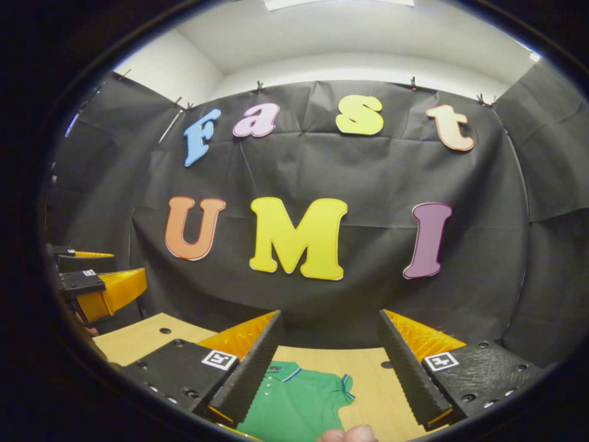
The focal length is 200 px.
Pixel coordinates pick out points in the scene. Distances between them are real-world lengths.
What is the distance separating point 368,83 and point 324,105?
0.326 m

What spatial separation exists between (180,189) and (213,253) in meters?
0.403

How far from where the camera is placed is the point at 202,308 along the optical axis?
2.375ft

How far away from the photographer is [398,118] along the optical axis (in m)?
0.697

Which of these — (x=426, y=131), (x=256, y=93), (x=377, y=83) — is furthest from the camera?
(x=256, y=93)

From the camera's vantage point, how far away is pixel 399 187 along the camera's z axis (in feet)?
2.074

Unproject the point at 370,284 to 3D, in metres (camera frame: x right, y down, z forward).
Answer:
(0.252, 0.247, 0.599)

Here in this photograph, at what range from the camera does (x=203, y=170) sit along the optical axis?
0.838 meters

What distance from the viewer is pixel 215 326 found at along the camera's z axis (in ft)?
2.329

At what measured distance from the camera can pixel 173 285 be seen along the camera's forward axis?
2.490 feet

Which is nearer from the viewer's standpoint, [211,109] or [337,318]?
[337,318]

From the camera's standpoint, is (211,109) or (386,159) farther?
(211,109)

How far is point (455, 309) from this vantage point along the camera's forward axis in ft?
1.624

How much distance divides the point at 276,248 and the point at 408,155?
66.3 cm

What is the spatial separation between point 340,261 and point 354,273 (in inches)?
2.72

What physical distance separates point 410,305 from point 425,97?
1166 mm

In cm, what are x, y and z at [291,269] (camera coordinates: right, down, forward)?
(-1.5, 18.9, 66.7)

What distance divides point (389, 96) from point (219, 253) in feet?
3.748

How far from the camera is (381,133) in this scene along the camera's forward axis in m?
0.703

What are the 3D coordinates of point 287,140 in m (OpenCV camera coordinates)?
(-0.042, -0.381, 0.770)

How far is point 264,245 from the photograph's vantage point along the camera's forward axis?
701 mm

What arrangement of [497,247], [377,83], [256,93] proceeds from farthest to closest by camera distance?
[256,93] > [377,83] > [497,247]
